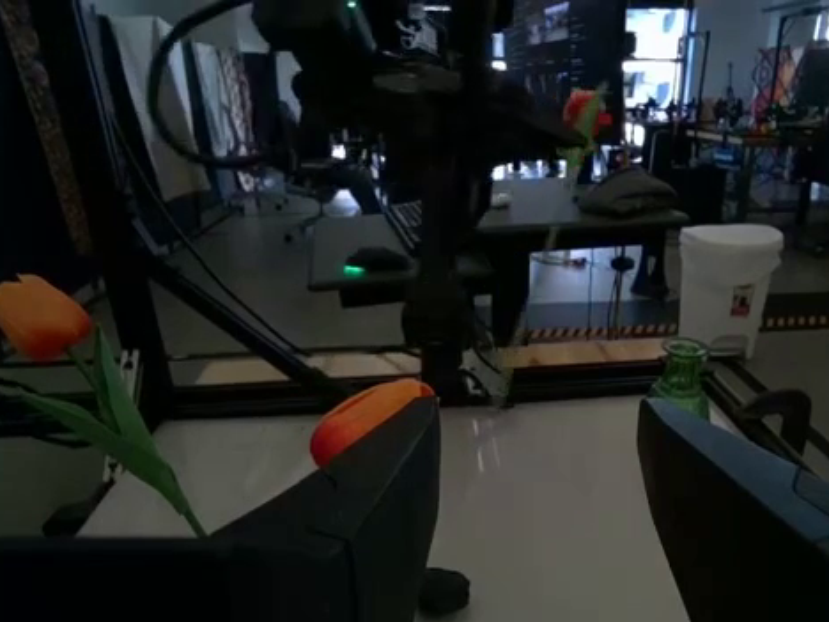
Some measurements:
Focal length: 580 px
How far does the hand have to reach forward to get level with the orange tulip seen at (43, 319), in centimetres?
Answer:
About 17.5 cm, forward only.
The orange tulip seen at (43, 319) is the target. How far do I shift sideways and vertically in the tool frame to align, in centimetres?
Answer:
The sideways and vertical offset from the gripper's axis to the orange tulip seen at (43, 319) is 23.8 cm left and 4.6 cm down.
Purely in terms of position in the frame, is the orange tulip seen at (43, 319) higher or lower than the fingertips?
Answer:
The orange tulip seen at (43, 319) is higher in the frame.
